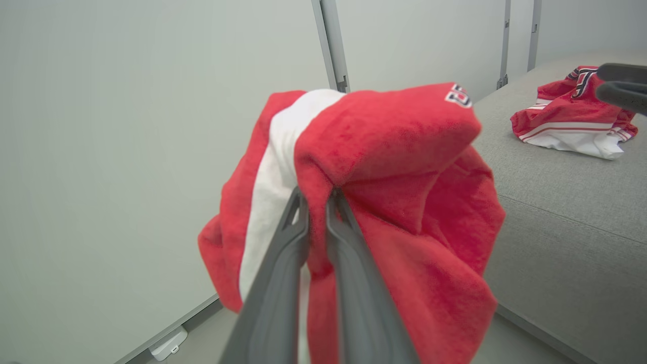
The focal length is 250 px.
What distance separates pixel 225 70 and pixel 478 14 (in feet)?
3.755

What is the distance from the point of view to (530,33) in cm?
117.6

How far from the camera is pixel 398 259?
0.094 meters

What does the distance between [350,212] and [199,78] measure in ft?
1.888

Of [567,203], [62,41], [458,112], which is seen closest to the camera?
[458,112]

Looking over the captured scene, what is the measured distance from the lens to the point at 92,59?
424 millimetres

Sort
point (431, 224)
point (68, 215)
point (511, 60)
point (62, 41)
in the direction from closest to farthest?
point (431, 224), point (62, 41), point (68, 215), point (511, 60)

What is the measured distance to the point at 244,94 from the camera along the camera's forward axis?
0.600m

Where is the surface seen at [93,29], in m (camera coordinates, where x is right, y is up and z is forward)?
(-0.410, 0.257, 0.413)

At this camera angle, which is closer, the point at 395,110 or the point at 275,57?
the point at 395,110

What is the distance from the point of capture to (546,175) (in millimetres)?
377

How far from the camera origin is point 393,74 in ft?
2.861

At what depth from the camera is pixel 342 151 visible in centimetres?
8.5

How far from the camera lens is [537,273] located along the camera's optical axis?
364 mm

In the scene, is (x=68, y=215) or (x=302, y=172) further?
(x=68, y=215)

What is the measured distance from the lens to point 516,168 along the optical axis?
41.1 centimetres

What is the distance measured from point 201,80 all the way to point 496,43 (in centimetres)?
141.0

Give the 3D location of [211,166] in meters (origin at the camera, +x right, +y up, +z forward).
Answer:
(-0.275, 0.020, 0.600)

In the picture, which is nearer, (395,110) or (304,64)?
(395,110)

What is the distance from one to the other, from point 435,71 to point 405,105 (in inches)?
42.97

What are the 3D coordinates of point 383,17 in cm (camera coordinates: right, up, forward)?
(19.2, 50.1, 77.7)

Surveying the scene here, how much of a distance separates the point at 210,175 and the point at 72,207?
0.268 m

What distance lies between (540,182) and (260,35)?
2.080 ft
